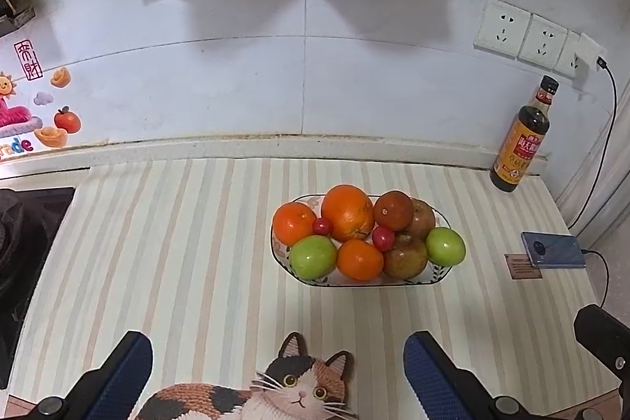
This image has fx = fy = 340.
What's the minimum gripper opening that fits around the big orange at (346, 204) in m? A rough figure will do. Number only.
0.07
Find the depth of the big orange at (346, 204). Use m. A rough figure will do. Number only.
0.44
What's the range from the camera to the oval fruit bowl at (432, 272) in m? A rough figure will do. Number only.
0.45
